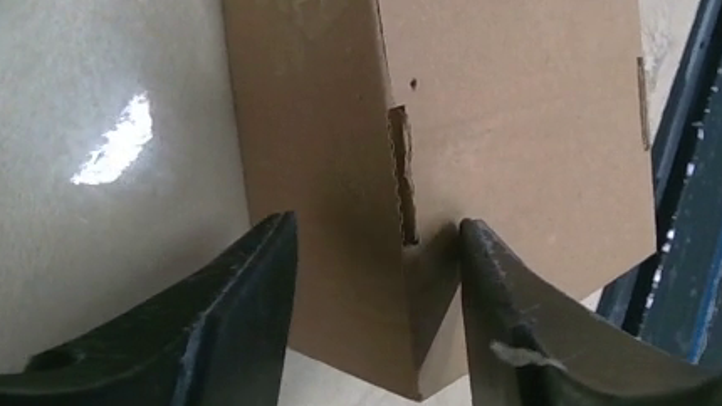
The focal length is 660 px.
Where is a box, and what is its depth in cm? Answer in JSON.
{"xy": [432, 79], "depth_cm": 14.3}
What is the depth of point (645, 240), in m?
0.210
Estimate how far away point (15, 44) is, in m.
0.141
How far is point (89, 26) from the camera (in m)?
0.151
